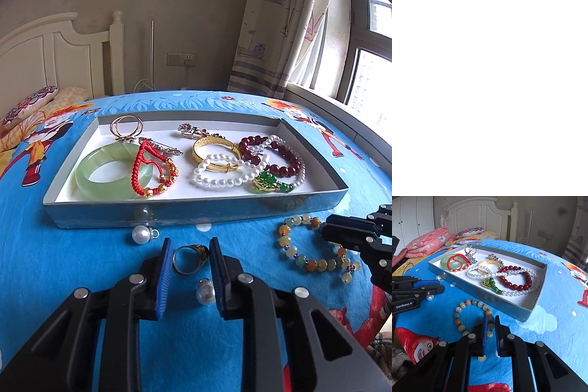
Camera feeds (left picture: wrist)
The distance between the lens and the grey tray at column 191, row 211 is 13.3cm.
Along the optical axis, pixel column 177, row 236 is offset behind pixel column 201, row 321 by 4.3cm.
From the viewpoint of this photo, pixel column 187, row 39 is 81.8cm away.
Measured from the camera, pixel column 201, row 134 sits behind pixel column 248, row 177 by 7.0cm.
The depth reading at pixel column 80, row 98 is 76.0cm.
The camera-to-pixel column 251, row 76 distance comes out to 76.8cm.
